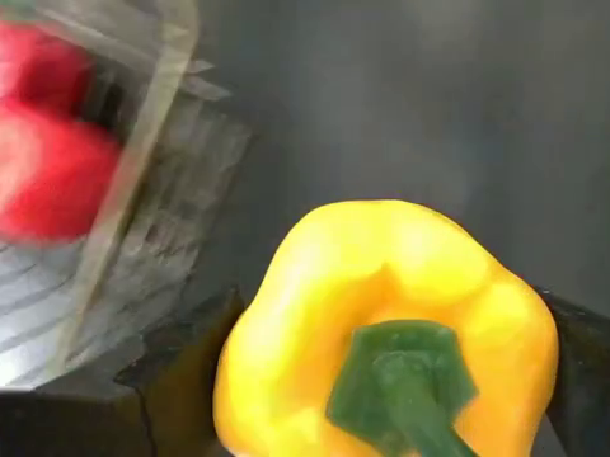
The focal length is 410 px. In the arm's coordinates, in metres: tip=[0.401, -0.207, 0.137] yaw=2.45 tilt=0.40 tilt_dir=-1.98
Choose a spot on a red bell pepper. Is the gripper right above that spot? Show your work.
Red bell pepper: pixel (23, 179)
Going straight down, the gripper lands at: (390, 272)
Gap right in the image ≈ -0.177 m
Gap up in the image ≈ 0.049 m
Image right, in the arm's axes = (cos(yaw), sin(yaw)) = (cos(2.45), sin(2.45)) = (-0.770, 0.638)
Image up, in the arm's axes = (-sin(yaw), cos(yaw)) = (-0.638, -0.770)
Move = gap right × image right + gap up × image up = -0.177 × (-0.770, 0.638) + 0.049 × (-0.638, -0.770) = (0.105, -0.151) m
New position = tip + move = (0.401, -0.207) + (0.105, -0.151) = (0.506, -0.358) m
Distance to move = √(0.105² + (-0.151)²) = 0.184 m
Lined up (within 0.02 m)? 0.184 ≥ 0.02, so no
